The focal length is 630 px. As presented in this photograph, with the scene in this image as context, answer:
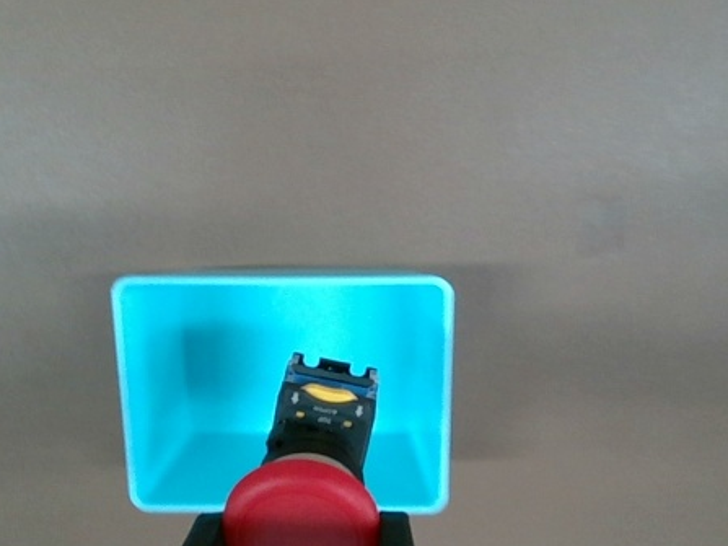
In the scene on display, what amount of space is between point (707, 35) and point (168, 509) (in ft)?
1.11

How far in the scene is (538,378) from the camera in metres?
0.34

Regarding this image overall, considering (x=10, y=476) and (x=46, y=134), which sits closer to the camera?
(x=46, y=134)

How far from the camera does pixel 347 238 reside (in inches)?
12.89

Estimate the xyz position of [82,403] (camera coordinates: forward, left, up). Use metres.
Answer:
(0.338, 0.155, -0.072)

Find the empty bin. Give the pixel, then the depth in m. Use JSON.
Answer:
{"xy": [168, 385], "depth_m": 0.312}

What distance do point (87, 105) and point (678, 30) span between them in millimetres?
291

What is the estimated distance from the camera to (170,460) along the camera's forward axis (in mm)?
307

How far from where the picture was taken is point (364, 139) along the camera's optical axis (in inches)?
12.58

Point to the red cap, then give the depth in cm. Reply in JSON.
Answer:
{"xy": [303, 527], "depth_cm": 14.4}

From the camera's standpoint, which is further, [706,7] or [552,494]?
[552,494]

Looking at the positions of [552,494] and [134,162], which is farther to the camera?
[552,494]

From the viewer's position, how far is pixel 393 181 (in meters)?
0.32

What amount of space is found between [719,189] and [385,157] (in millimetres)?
170

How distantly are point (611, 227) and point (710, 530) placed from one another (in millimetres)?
186

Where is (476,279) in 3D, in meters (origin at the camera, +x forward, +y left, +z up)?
(0.332, -0.058, -0.004)

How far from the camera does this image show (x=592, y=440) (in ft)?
1.14

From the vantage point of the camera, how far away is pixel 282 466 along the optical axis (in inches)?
5.72

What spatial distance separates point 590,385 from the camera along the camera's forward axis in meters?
0.34
